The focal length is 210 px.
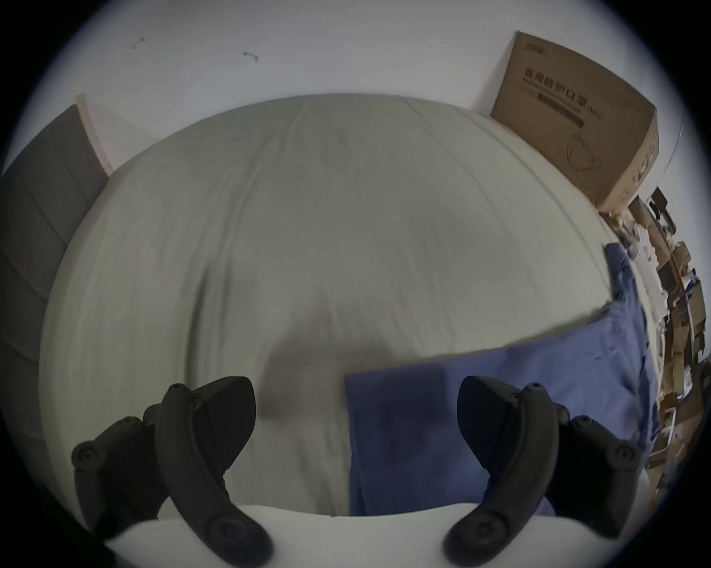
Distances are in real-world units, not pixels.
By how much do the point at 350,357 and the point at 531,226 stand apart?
25.4 centimetres

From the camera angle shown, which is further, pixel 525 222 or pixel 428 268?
pixel 525 222

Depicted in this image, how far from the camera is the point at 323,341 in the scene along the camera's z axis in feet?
0.378

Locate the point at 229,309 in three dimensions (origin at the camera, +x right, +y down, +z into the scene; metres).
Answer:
(-0.081, 0.016, 0.120)

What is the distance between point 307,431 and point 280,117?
18.86 inches

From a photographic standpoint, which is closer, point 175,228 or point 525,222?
point 175,228

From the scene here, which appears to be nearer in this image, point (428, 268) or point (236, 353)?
point (236, 353)

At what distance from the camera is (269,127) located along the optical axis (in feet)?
0.928

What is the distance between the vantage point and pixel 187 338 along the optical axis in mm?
107

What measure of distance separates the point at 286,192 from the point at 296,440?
19.7 cm

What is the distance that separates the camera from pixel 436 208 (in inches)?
7.14

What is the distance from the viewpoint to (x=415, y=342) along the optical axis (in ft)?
0.385

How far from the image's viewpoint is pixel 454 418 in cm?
9.5

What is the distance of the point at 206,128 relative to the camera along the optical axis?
322mm

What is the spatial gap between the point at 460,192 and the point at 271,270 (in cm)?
20.8

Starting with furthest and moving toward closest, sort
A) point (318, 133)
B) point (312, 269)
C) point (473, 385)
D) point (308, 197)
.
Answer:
point (318, 133) > point (308, 197) > point (312, 269) > point (473, 385)

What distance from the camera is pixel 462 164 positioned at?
9.60 inches

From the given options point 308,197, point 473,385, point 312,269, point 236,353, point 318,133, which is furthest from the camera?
point 318,133

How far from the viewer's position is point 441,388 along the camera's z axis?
0.103m

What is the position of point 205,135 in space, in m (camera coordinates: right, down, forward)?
(-0.314, -0.313, 0.292)

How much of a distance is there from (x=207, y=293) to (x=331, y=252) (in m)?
0.094

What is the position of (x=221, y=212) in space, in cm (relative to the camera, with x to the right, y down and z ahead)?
(-12.7, -6.8, 16.5)
